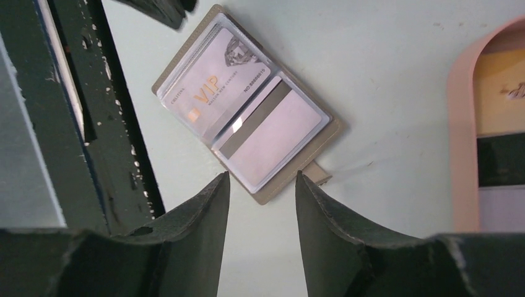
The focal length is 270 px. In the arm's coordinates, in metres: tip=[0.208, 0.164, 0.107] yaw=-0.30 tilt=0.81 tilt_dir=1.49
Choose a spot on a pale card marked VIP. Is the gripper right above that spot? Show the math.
Pale card marked VIP: pixel (213, 86)
Where the gripper would land: (284, 158)
Error right in the image ≈ -0.061 m
Error up in the image ≈ 0.062 m
Image right, in the arm's axes = (cos(yaw), sin(yaw)) = (cos(-0.30), sin(-0.30)) = (0.955, -0.296)
Image up, in the arm's axes = (-sin(yaw), cos(yaw)) = (0.296, 0.955)
Move = error right × image right + error up × image up = -0.061 × (0.955, -0.296) + 0.062 × (0.296, 0.955) = (-0.040, 0.077) m
New position = tip + move = (0.208, 0.164) + (-0.040, 0.077) = (0.168, 0.241) m
Length of the move = √((-0.040)² + 0.077²) = 0.087 m
Lined up (within 0.02 m)? 0.087 ≥ 0.02, so no
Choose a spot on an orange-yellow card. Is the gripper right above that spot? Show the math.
Orange-yellow card: pixel (501, 93)
Where the gripper would land: (284, 158)
Error right in the image ≈ 0.149 m
Error up in the image ≈ 0.051 m
Image right, in the arm's axes = (cos(yaw), sin(yaw)) = (cos(-0.30), sin(-0.30)) = (0.955, -0.296)
Image up, in the arm's axes = (-sin(yaw), cos(yaw)) = (0.296, 0.955)
Move = error right × image right + error up × image up = 0.149 × (0.955, -0.296) + 0.051 × (0.296, 0.955) = (0.157, 0.005) m
New position = tip + move = (0.208, 0.164) + (0.157, 0.005) = (0.365, 0.169) m
Length of the move = √(0.157² + 0.005²) = 0.157 m
Lined up (within 0.02 m)? 0.157 ≥ 0.02, so no
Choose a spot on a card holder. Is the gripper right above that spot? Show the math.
Card holder: pixel (247, 105)
Where the gripper would land: (284, 158)
Error right in the image ≈ -0.032 m
Error up in the image ≈ 0.046 m
Image right, in the arm's axes = (cos(yaw), sin(yaw)) = (cos(-0.30), sin(-0.30)) = (0.955, -0.296)
Image up, in the arm's axes = (-sin(yaw), cos(yaw)) = (0.296, 0.955)
Move = error right × image right + error up × image up = -0.032 × (0.955, -0.296) + 0.046 × (0.296, 0.955) = (-0.017, 0.053) m
New position = tip + move = (0.208, 0.164) + (-0.017, 0.053) = (0.191, 0.217) m
Length of the move = √((-0.017)² + 0.053²) = 0.056 m
Lined up (within 0.02 m)? 0.056 ≥ 0.02, so no
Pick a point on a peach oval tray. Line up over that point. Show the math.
Peach oval tray: pixel (460, 124)
Where the gripper would land: (284, 158)
Error right in the image ≈ 0.127 m
Error up in the image ≈ 0.031 m
Image right, in the arm's axes = (cos(yaw), sin(yaw)) = (cos(-0.30), sin(-0.30)) = (0.955, -0.296)
Image up, in the arm's axes = (-sin(yaw), cos(yaw)) = (0.296, 0.955)
Move = error right × image right + error up × image up = 0.127 × (0.955, -0.296) + 0.031 × (0.296, 0.955) = (0.130, -0.008) m
New position = tip + move = (0.208, 0.164) + (0.130, -0.008) = (0.338, 0.156) m
Length of the move = √(0.130² + (-0.008)²) = 0.130 m
Lined up before moving (within 0.02 m)? 0.130 ≥ 0.02, so no
